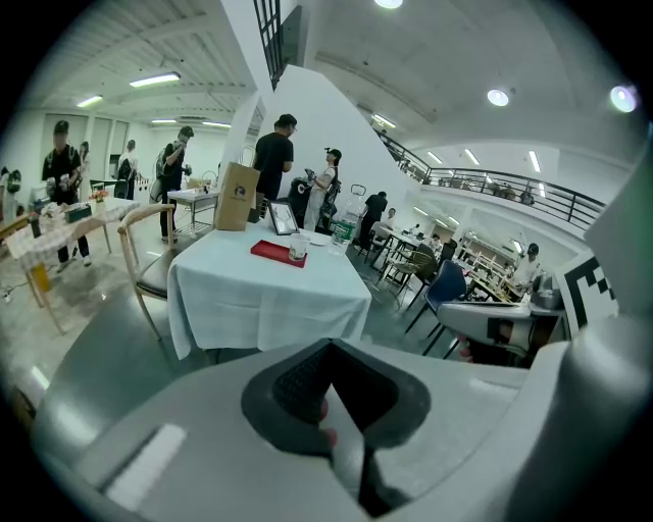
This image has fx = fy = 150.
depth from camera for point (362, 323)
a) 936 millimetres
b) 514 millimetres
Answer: b
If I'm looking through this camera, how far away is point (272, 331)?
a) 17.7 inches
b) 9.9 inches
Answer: a
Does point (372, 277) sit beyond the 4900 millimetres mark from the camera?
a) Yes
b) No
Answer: b
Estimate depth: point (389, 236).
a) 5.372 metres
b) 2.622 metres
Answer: b
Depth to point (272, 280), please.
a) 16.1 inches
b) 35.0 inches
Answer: a
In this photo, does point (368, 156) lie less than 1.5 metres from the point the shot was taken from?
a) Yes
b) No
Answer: b
